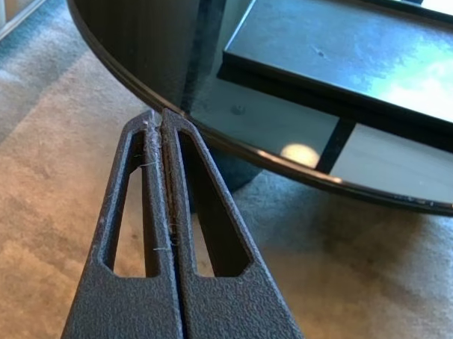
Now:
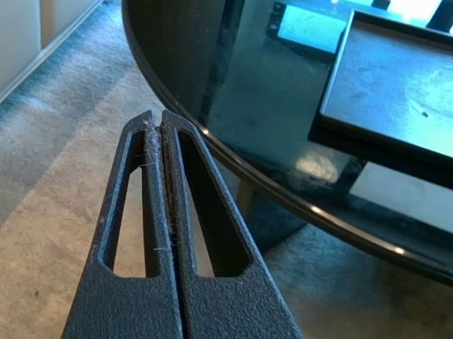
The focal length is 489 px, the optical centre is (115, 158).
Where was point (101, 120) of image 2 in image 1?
[64, 89]
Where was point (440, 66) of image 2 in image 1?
[344, 16]
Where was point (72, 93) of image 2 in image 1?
[38, 65]
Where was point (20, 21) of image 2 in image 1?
out of view
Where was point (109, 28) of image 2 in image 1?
hidden
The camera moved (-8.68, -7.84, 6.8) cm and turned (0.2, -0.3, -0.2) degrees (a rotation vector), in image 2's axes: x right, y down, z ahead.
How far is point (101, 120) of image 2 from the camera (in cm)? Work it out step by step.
Match in image 1: (64, 89)
Lens distortion: small
Corrected for the turn = (64, 89) rotated by (-0.2, 0.3, 0.2) degrees = (67, 91)
Parallax in x = 67 − 101 = -34 px
Pixels from centre = 67 − 115 = -48 px
Depth = (focal length × move right − pixels from centre × move ahead) / parallax = (489 × (-8.68) − (-48) × 6.8) / (-34) = (-4244.52 − (-326.4)) / (-34) = -3918.12 / (-34) = 115.2 cm
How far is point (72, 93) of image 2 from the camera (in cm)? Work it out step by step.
Match in image 1: (38, 65)
Lens distortion: small
Corrected for the turn = (38, 65) rotated by (-0.2, 0.3, 0.2) degrees = (41, 67)
Parallax in x = 41 − 72 = -31 px
Pixels from centre = 41 − 115 = -74 px
Depth = (focal length × move right − pixels from centre × move ahead) / parallax = (489 × (-8.68) − (-74) × 6.8) / (-31) = (-4244.52 − (-503.2)) / (-31) = -3741.32 / (-31) = 120.7 cm
